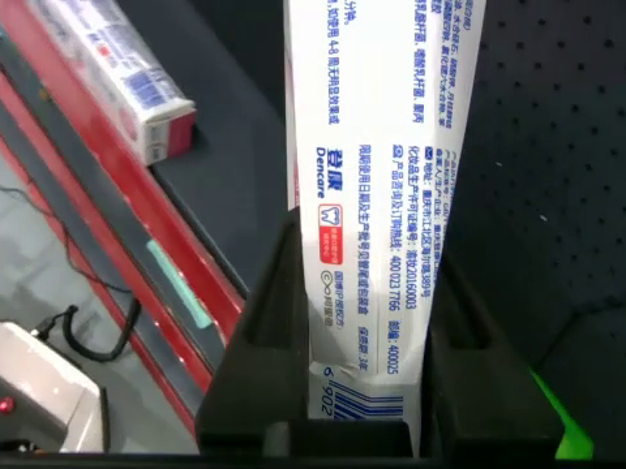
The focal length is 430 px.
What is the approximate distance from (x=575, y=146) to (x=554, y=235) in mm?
98

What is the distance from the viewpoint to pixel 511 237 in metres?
0.474

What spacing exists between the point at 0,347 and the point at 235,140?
83.4cm

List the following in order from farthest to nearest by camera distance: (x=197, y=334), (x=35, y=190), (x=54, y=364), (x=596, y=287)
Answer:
(x=35, y=190)
(x=54, y=364)
(x=197, y=334)
(x=596, y=287)

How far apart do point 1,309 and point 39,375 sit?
352mm

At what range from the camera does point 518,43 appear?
1.308ft

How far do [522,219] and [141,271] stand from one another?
591 millimetres

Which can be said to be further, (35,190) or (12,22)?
(35,190)

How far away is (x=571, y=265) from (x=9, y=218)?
1.342 metres

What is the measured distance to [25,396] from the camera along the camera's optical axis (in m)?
0.878

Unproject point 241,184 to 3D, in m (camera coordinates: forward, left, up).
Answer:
(0.382, 0.064, 0.044)

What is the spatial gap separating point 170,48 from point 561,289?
0.478 metres

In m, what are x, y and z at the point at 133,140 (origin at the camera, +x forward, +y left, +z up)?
(0.342, 0.143, 0.075)

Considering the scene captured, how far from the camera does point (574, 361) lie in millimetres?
469

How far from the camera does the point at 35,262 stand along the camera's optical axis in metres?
1.171

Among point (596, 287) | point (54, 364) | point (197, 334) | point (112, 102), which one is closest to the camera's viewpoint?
point (112, 102)

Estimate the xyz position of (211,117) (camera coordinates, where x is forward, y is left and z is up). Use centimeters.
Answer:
(39.9, 9.4, 10.8)

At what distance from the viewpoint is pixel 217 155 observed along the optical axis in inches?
15.15

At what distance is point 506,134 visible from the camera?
0.440 metres

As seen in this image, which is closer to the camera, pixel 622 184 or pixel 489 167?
pixel 622 184

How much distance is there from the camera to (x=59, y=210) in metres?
1.141

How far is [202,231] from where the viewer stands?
1.159ft

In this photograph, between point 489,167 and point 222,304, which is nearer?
point 222,304
